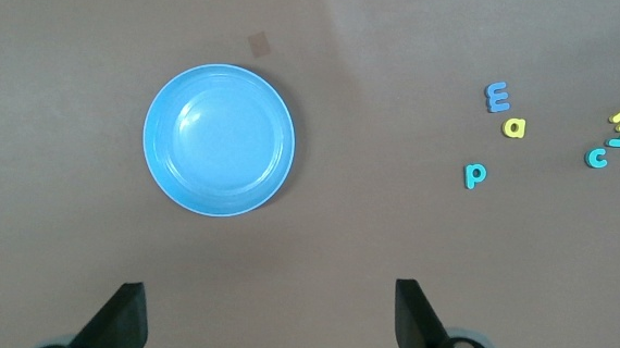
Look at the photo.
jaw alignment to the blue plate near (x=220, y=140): 9.6 cm left; 1.2 cm up
